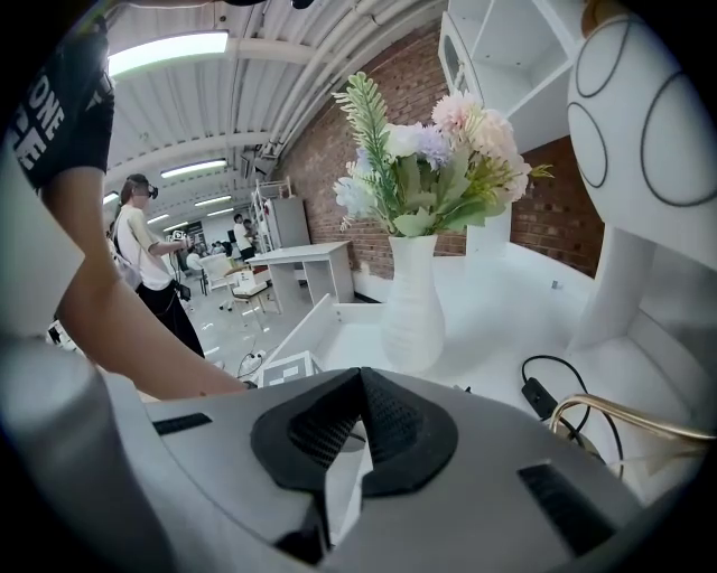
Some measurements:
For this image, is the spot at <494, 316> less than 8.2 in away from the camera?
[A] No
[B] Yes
A
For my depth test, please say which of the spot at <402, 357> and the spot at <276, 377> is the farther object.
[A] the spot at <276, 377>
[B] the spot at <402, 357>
B
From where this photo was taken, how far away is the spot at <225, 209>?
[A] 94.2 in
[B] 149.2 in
B
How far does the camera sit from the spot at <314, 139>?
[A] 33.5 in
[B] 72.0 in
B
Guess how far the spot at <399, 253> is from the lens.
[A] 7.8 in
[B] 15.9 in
A
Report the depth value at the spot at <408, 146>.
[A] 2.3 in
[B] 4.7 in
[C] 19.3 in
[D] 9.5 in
B
